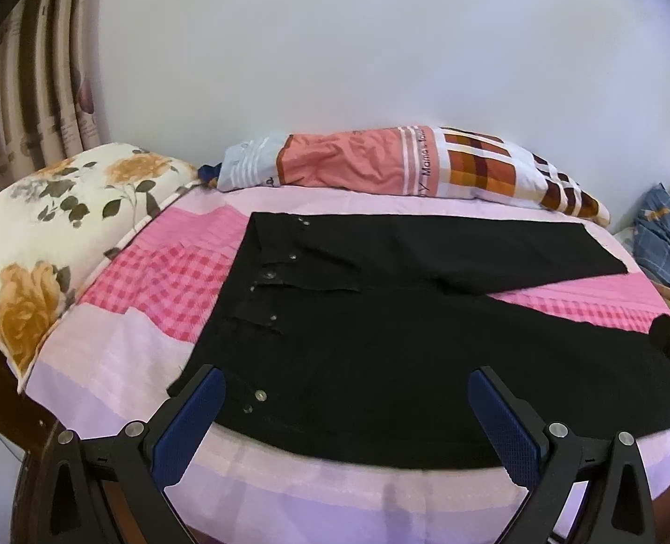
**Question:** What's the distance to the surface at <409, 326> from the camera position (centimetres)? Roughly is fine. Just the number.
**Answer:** 28

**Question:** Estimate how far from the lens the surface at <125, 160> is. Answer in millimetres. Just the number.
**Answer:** 577

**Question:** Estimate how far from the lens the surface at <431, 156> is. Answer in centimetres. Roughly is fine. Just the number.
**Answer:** 57

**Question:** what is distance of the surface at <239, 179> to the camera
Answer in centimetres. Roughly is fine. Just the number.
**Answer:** 63

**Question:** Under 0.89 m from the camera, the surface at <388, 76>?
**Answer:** yes

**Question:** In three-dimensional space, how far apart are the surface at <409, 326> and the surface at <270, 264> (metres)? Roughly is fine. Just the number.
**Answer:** 0.19

